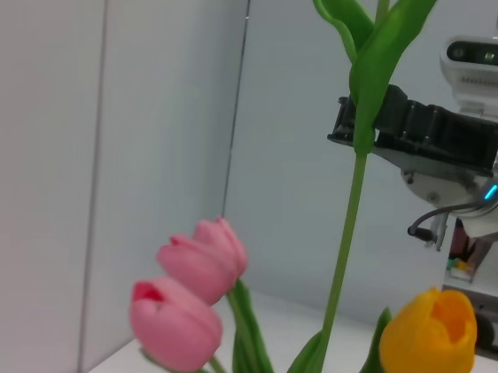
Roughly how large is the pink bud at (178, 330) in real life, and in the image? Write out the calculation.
Actual size: about 4.4 cm
Edges: (133, 296), (212, 356)
Size in pixels = sqrt((212 - 133)^2 + (356 - 296)^2) = 99 px
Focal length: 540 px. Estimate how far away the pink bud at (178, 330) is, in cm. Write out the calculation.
Distance from the camera = focal length * actual size / size in pixels = 540 * 4.4 / 99 = 24.0 cm
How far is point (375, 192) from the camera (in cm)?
100.2
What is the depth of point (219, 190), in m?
1.08
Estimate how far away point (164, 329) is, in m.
0.23
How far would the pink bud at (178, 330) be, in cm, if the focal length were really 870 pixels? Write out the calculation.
Distance from the camera = focal length * actual size / size in pixels = 870 * 4.4 / 99 = 38.7 cm
